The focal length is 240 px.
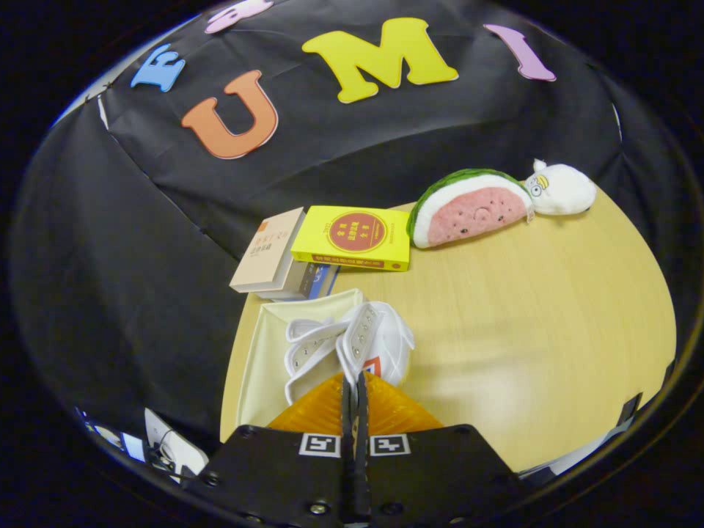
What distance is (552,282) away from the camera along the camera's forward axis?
343 millimetres

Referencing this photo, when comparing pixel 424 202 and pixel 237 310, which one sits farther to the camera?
pixel 237 310

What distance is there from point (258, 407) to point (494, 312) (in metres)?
0.443

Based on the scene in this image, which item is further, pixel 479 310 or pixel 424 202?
pixel 424 202

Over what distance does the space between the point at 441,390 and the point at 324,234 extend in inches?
17.68

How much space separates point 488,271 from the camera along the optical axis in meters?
0.431

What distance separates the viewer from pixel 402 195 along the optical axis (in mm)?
754

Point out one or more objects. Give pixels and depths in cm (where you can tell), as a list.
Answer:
- pale wooden table (545, 323): 30.2 cm
- black cloth wall (127, 293)
- yellow book (354, 236): 54.0 cm
- beige book (268, 251): 57.9 cm
- watermelon plush (468, 209): 43.2 cm
- white plush (563, 189)

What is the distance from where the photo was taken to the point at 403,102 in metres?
0.494

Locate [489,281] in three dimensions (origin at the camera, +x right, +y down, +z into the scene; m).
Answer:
(0.274, 0.039, 0.415)

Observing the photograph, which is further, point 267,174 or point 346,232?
point 267,174

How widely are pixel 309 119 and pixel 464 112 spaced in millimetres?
455

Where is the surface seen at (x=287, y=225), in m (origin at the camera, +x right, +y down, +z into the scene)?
(-0.178, -0.122, 0.631)

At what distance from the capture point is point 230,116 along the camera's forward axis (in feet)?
1.739

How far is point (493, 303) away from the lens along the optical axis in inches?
14.89

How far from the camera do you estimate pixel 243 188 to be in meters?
0.751

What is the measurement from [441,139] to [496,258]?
436 millimetres

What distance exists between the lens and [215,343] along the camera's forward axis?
87.7 cm
